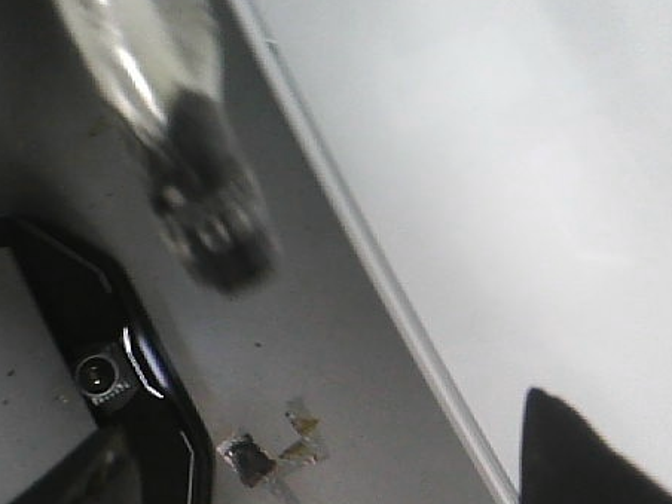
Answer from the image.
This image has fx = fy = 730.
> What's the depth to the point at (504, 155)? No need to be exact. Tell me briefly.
Looks like 339 millimeters.
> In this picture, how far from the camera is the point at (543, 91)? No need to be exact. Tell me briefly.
317 millimeters, roughly.
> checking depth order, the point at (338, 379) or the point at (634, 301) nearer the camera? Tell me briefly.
The point at (634, 301).
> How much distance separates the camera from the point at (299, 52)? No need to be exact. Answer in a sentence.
It's roughly 414 millimeters from the lens.
